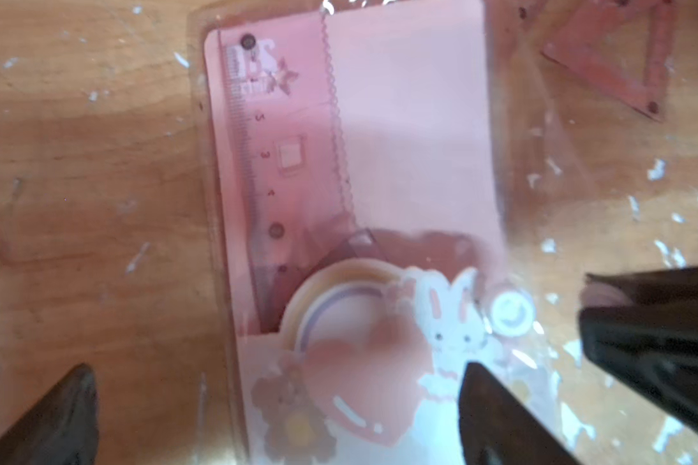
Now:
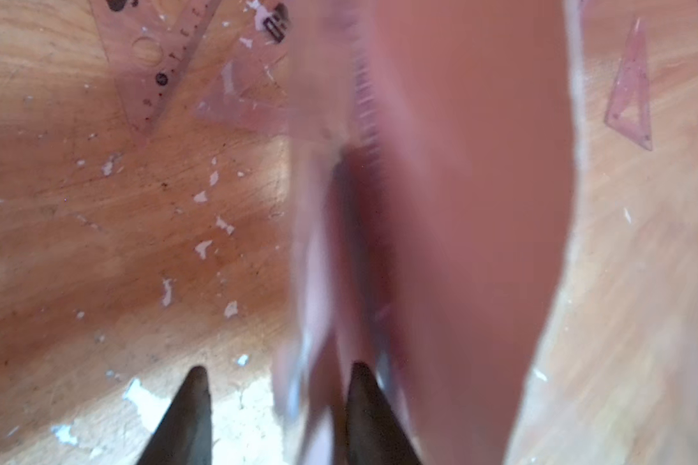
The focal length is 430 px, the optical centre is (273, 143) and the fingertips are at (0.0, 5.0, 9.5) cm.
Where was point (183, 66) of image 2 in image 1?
[539, 6]
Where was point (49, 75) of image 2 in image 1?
out of view
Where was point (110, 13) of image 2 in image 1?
out of view
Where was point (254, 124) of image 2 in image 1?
[590, 77]
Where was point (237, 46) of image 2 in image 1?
out of view
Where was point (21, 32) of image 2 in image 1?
out of view
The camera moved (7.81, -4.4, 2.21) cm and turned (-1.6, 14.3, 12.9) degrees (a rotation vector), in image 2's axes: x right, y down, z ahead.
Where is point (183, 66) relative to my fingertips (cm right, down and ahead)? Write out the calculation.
Match in image 1: (539, 6)
Lens distortion: small
Without the rotation = (539, 6) rotated by (1.6, -14.3, -12.9) degrees = (377, -32)
Disparity in x = 377 − 183 = 194 px
Pixels from centre = 377 − 273 = 104 px
Depth = (focal length × move right − pixels from centre × move ahead) / disparity = (430 × 7.81 − 104 × 2.21) / 194 = (3358.3 − 229.84) / 194 = 3128.46 / 194 = 16.1 cm
Right of the camera ≈ -3.4 cm
Down from the camera ≈ -2.7 cm
Offset = (right, down, depth) − fingertips = (-3.4, -2.7, 16.1) − (0.0, 5.0, 9.5) = (-3.4, -7.7, 6.6) cm
Between the fingers? no
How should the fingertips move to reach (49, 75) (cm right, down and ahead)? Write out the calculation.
Match in image 1: out of view, so can't triangulate
Depth by eye ≈ 13.7 cm
Right of the camera ≈ -7.2 cm
Down from the camera ≈ -2.0 cm
Offset = (right, down, depth) − fingertips = (-7.2, -2.0, 13.7) − (0.0, 5.0, 9.5) = (-7.2, -7.0, 4.2) cm
Between the fingers? no
